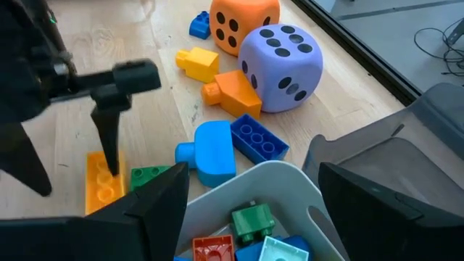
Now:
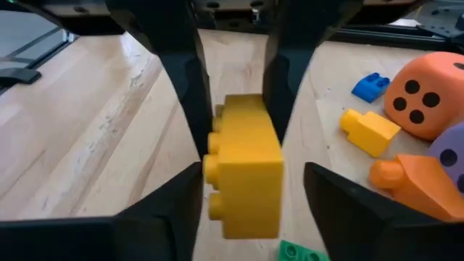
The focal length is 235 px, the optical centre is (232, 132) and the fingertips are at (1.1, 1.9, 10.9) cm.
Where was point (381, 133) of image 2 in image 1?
[203, 63]
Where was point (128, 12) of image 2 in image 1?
out of view
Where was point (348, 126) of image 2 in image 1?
[182, 65]
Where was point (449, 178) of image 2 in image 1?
[248, 81]
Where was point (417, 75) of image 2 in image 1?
[219, 7]
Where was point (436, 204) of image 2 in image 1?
[240, 103]
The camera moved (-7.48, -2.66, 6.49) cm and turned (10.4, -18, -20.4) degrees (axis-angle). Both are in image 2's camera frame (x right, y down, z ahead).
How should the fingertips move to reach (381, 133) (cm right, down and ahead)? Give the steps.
Match in image 1: (203, 63)
Lens distortion: small
With the camera's turn undone = (203, 63) rotated by (-10.4, 18, 20.4) degrees = (294, 113)
Disparity in x = 294 - 381 = -87 px
Pixels from centre = 294 - 232 = 62 px
Depth = (focal length * move right - pixels from centre * move ahead) / disparity = (235 * (-7.48) - 62 * 6.49) / (-87) = (-1757.8 - 402.38) / (-87) = -2160.18 / (-87) = 24.8 cm
Right of the camera ≈ 15.9 cm
Down from the camera ≈ 0.2 cm
Offset = (right, down, depth) - fingertips = (15.9, 0.2, 24.8) - (1.1, 1.9, 10.9) = (14.8, -1.7, 13.9) cm
Would the fingertips close on that exact spot? no
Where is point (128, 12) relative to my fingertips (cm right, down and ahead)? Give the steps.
Match in image 1: out of view, so can't triangulate
Depth by eye ≈ 9.1 cm
Right of the camera = (x - centre x) * depth / focal length = (128 - 232) * 9.1 / 235 = -4.0 cm
Down from the camera = (y - centre y) * depth / focal length = (12 - 132) * 9.1 / 235 = -4.6 cm
Offset = (right, down, depth) - fingertips = (-4.0, -4.6, 9.1) - (1.1, 1.9, 10.9) = (-5.1, -6.5, -1.8) cm
Would the fingertips close on that exact spot? no
